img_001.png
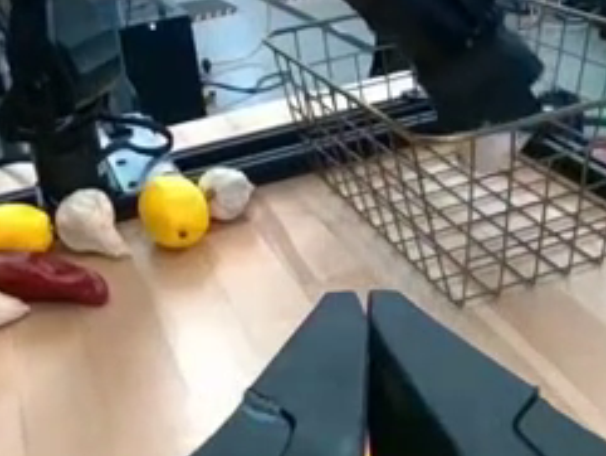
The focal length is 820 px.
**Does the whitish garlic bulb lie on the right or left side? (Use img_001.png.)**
left

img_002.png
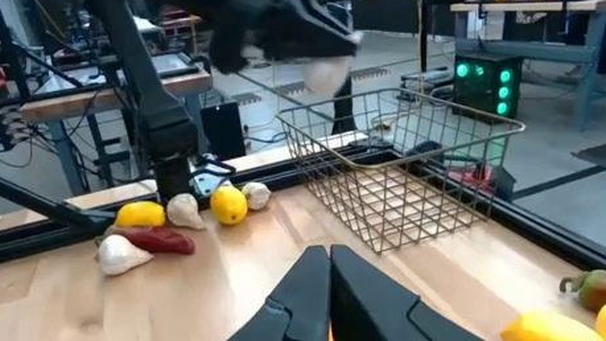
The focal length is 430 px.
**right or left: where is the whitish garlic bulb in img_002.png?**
left

